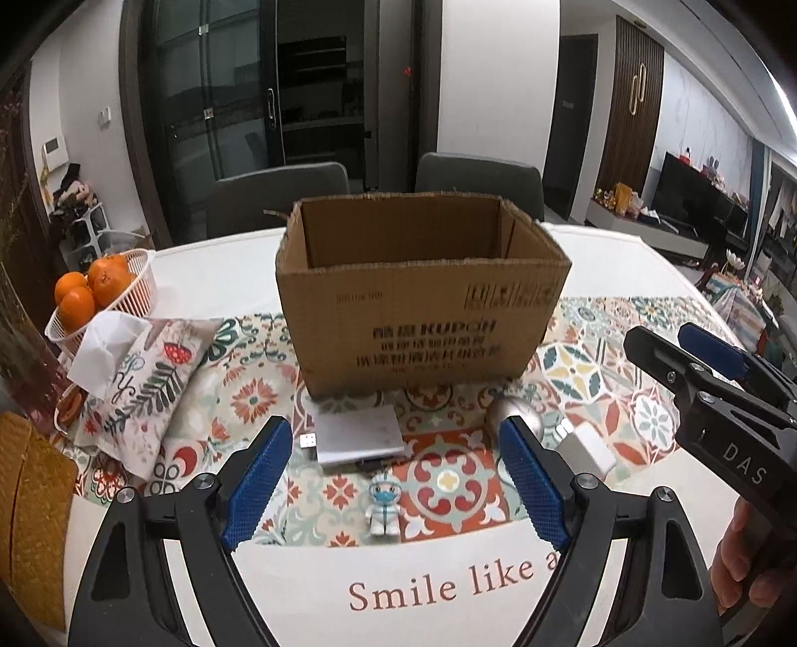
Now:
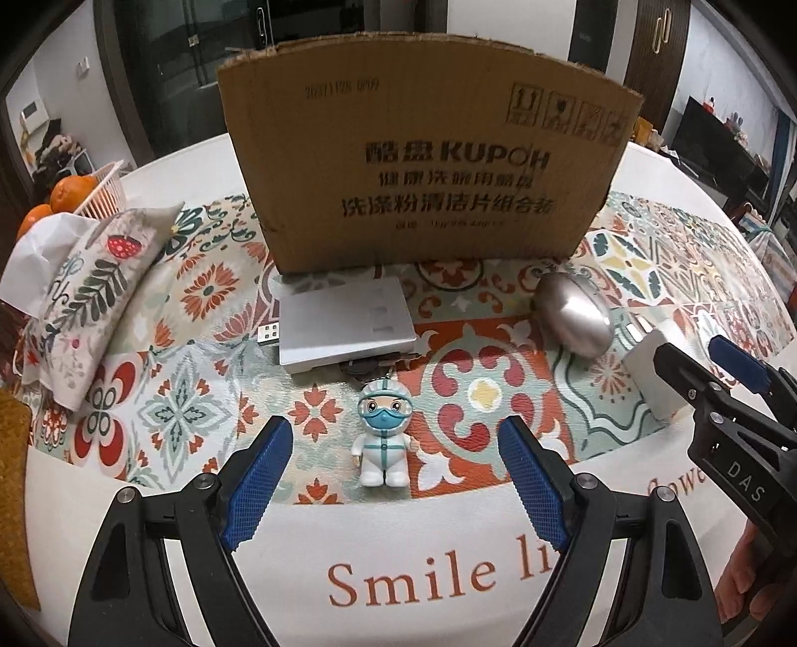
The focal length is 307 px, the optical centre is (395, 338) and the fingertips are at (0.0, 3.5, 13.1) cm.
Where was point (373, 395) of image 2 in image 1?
[378, 483]
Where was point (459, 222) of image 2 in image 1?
[434, 366]
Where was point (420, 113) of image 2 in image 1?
[408, 310]
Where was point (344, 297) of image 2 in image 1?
[358, 420]
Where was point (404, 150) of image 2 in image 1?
[397, 330]
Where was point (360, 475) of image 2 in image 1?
[370, 529]
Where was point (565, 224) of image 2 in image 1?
[512, 358]
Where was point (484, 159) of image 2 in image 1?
[449, 331]
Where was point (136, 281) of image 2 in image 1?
[187, 381]
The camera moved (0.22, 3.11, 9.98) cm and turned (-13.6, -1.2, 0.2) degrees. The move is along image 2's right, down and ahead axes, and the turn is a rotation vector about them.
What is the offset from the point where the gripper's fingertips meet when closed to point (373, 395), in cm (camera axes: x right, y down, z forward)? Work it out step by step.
Match in image 1: (378, 483)
Lens distortion: too large to triangulate
Estimated depth ≈ 13.4 cm
Right of the camera = (x - centre x) * depth / focal length = (373 - 395) * 13.4 / 307 = -1.0 cm
Down from the camera = (y - centre y) * depth / focal length = (395 - 338) * 13.4 / 307 = 2.5 cm
From the fingertips = (right, down, depth) - fingertips = (-1.0, 2.5, 13.4) - (0.0, 3.5, 13.1) = (-1.0, -1.0, 0.3) cm
Between the fingers? maybe
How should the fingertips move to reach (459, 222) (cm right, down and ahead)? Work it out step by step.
Match in image 1: (434, 366)
Lens distortion: too large to triangulate
Estimated depth ≈ 17.7 cm
Right of the camera ≈ 3.9 cm
Down from the camera ≈ -7.2 cm
From the fingertips = (right, down, depth) - fingertips = (3.9, -7.2, 17.7) - (0.0, 3.5, 13.1) = (3.9, -10.7, 4.6) cm
Between the fingers? no
